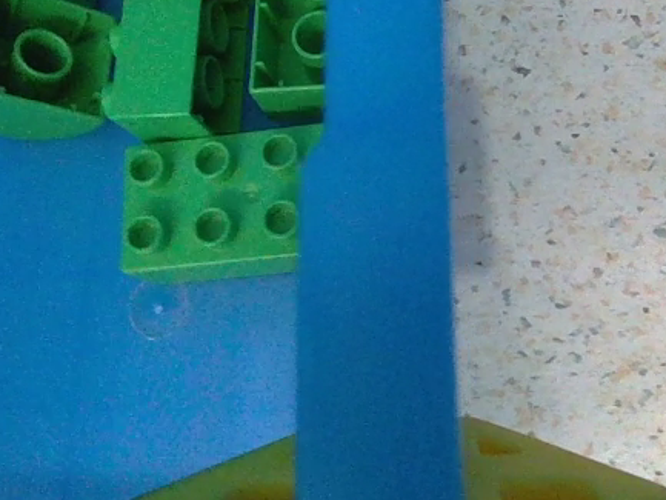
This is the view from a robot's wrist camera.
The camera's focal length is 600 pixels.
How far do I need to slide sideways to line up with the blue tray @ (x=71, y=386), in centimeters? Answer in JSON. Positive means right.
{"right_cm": -8.6}
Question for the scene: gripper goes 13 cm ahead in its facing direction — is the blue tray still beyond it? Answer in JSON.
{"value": false}
